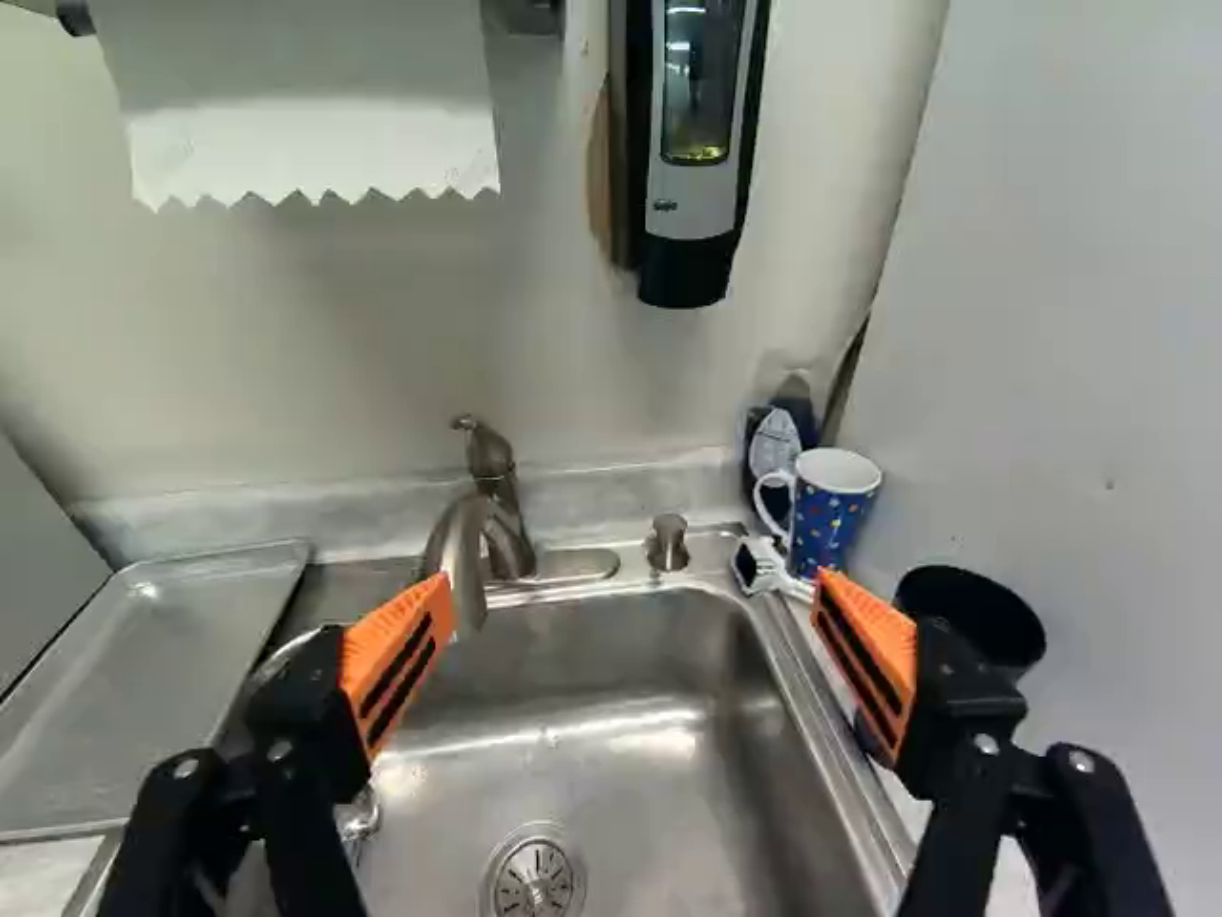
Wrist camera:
Question: Is the width of the blue-patterned cup above 0.06 m?
Answer: yep

Question: what is distance of the blue-patterned cup to the camera
Measure in metres. Tell me briefly.
Answer: The depth is 0.499 m.

Question: Give me the range from the camera to the drain. Measure in metres. Tell me briefly.
Answer: About 0.499 m from the camera.

